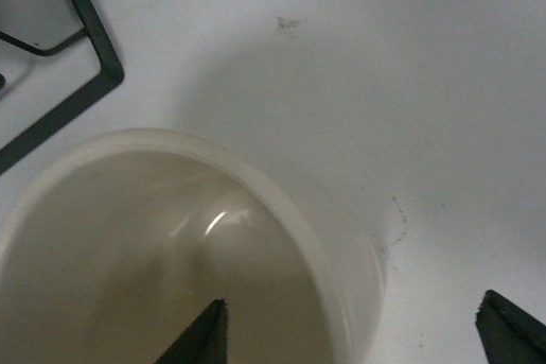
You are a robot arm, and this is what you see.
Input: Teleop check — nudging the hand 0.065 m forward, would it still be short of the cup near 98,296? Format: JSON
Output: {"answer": false}
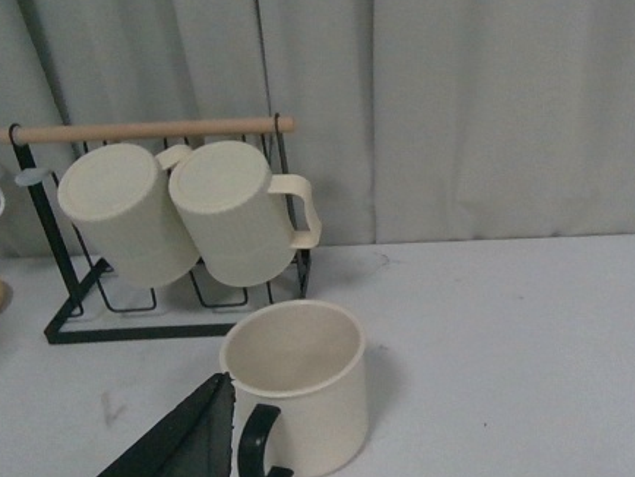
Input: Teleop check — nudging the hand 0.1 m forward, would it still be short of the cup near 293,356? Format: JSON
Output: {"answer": true}
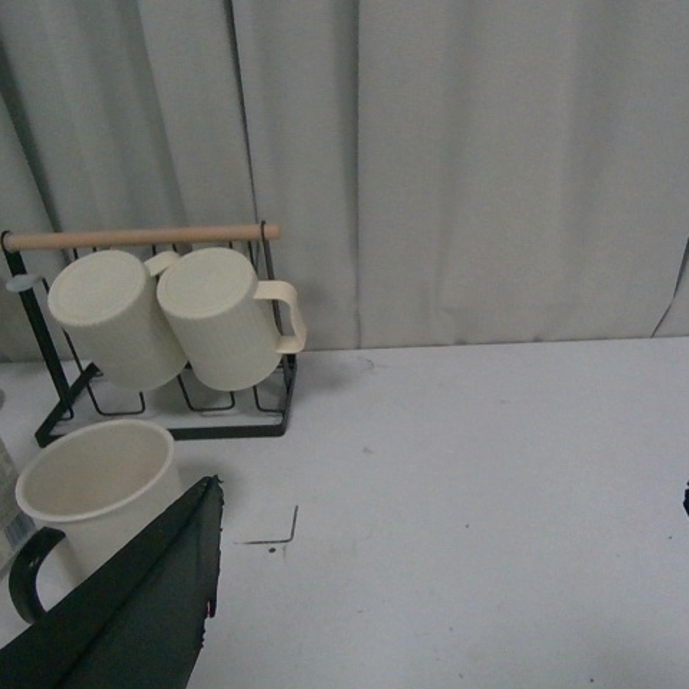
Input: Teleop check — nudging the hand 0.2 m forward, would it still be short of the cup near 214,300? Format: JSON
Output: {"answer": true}
